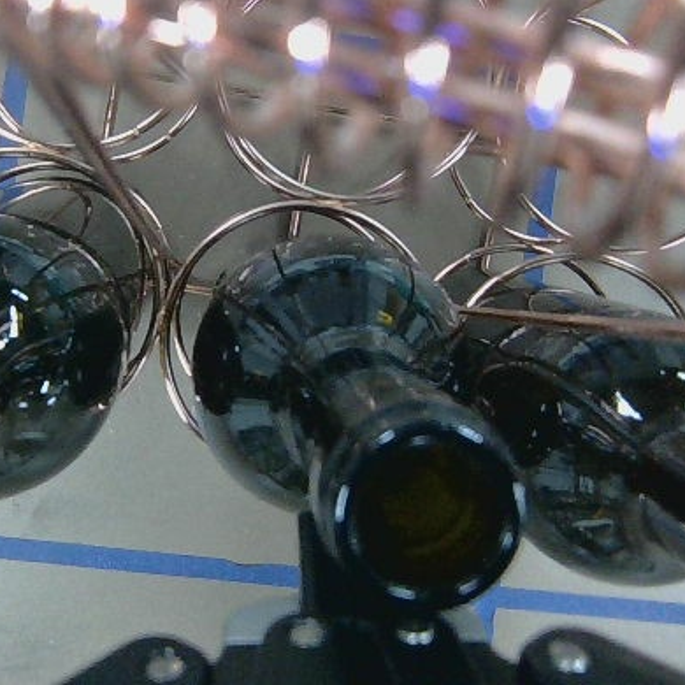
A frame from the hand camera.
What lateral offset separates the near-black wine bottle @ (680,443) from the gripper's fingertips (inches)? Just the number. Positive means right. +3.0
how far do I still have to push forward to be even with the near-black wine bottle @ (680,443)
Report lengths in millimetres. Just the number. 19
